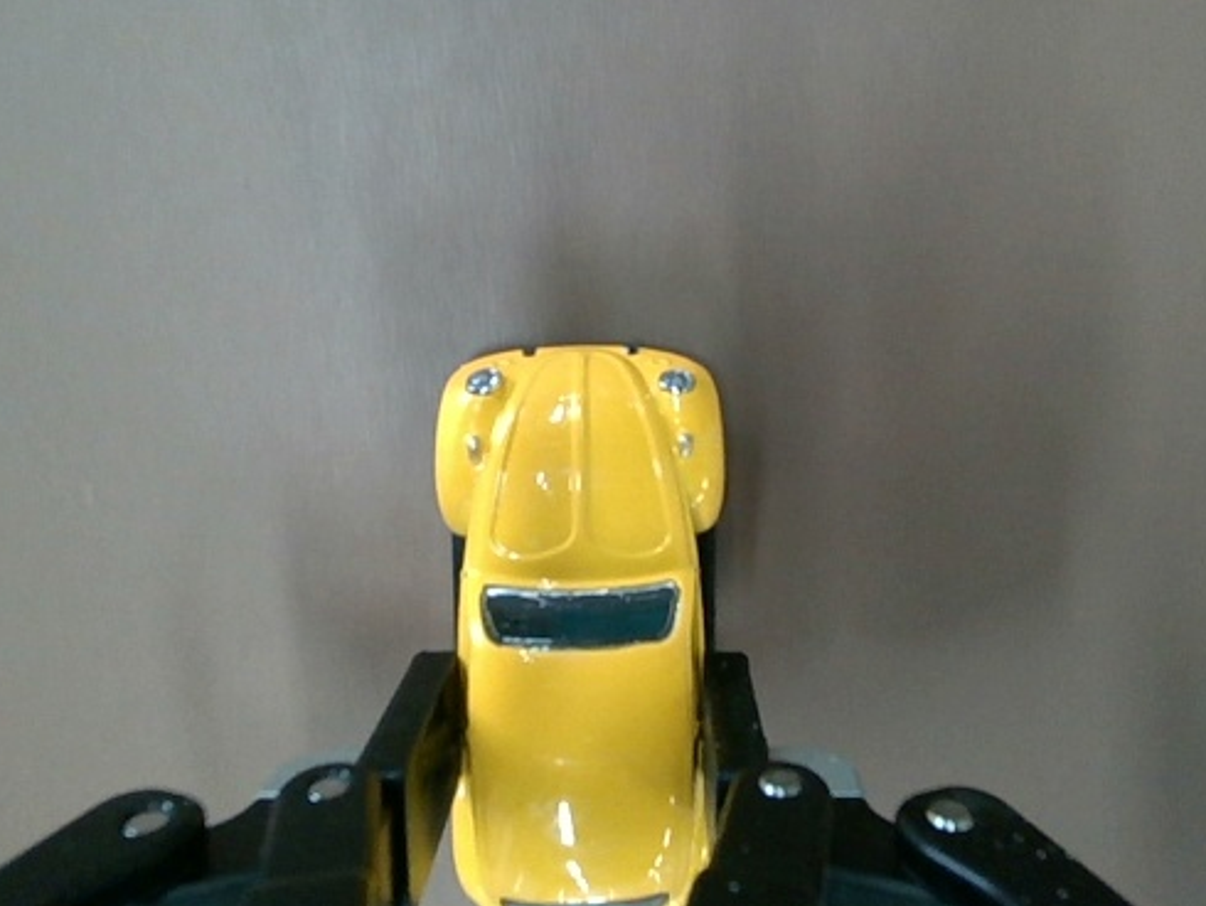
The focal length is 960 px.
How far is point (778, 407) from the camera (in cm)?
17.2
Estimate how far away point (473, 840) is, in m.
0.143
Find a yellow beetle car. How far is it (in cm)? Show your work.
Location: (577, 469)
Opposite edges: (459, 635), (705, 635)
Apparent size = 705 - 459 = 246 px
Real size ≈ 3.7 cm
Distance = focal length * real size / apparent size = 960 * 3.7 / 246 = 14.4 cm
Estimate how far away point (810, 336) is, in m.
0.170
